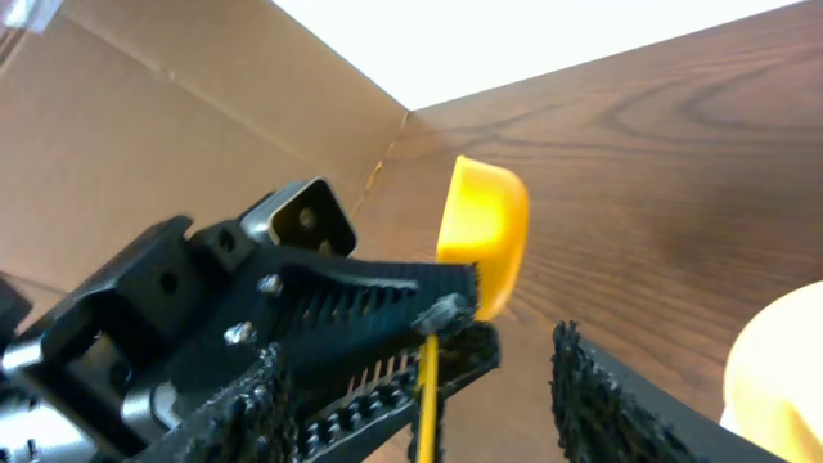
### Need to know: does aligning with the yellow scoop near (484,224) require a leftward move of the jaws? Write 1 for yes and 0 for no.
0

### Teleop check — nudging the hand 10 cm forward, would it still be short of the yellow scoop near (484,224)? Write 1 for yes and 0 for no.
0

